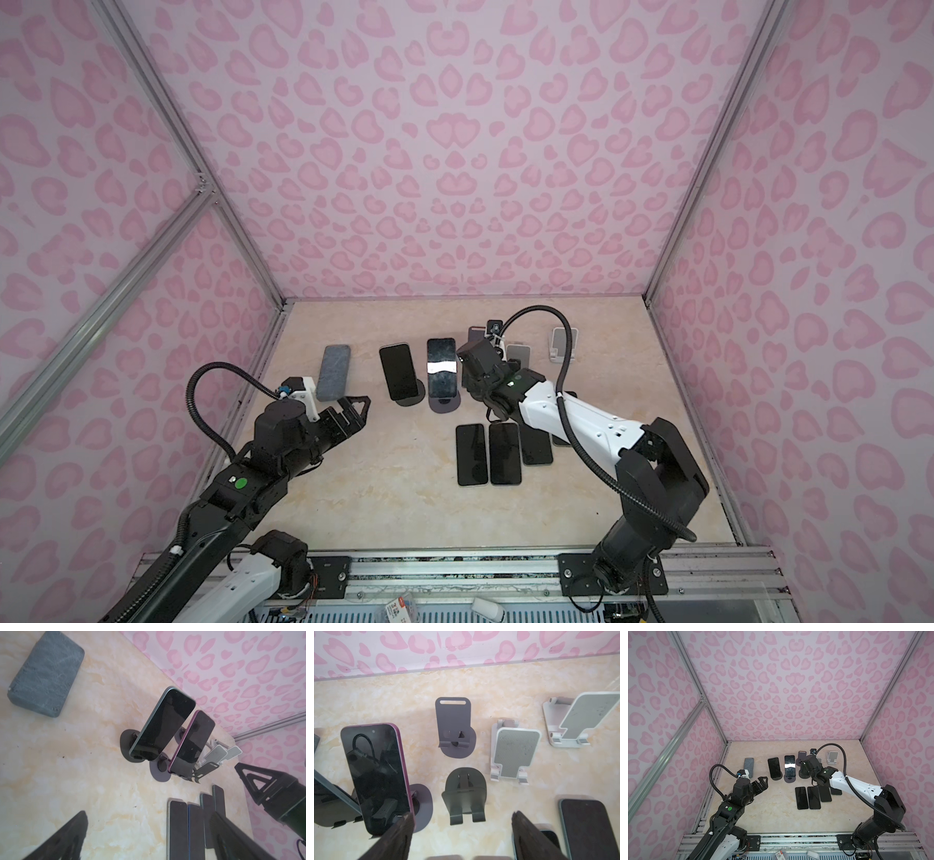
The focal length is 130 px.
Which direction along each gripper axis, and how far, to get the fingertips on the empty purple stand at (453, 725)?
Left: 1.1 centimeters, then up: 1.5 centimeters, then forward: 15.6 centimeters.
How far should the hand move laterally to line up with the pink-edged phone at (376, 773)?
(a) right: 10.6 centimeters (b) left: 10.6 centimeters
b
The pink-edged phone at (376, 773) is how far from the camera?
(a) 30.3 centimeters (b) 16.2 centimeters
b
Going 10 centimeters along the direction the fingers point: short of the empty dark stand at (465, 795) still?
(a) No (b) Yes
a
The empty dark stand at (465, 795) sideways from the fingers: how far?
Right: 0.6 centimeters.
